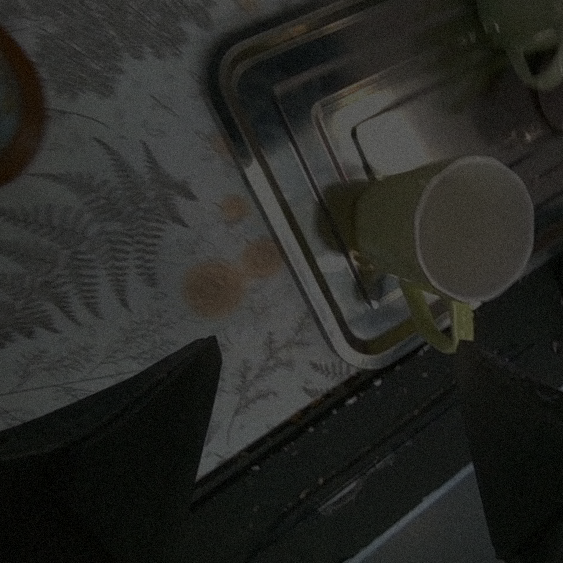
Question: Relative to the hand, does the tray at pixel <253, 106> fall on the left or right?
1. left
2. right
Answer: 1

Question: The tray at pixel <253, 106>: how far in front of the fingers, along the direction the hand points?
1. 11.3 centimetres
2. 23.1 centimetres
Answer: 2

